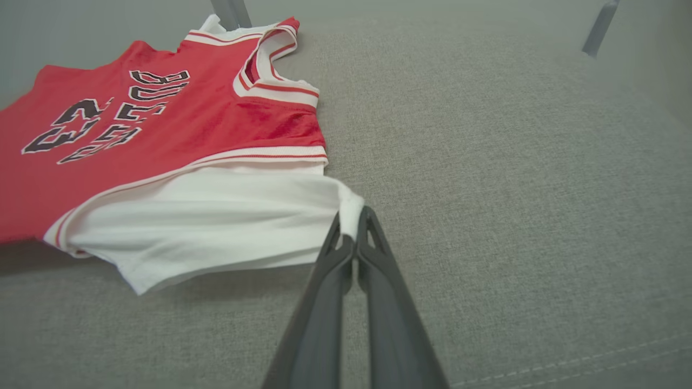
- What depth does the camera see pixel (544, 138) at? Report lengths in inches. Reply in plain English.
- The z-distance from the camera to pixel (544, 138) is 7.5 in.
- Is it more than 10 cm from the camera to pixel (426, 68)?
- yes
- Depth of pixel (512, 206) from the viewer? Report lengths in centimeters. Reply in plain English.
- From the viewpoint of this photo, pixel (512, 206) is 16.0 cm away.
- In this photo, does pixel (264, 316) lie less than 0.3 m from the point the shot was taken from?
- yes
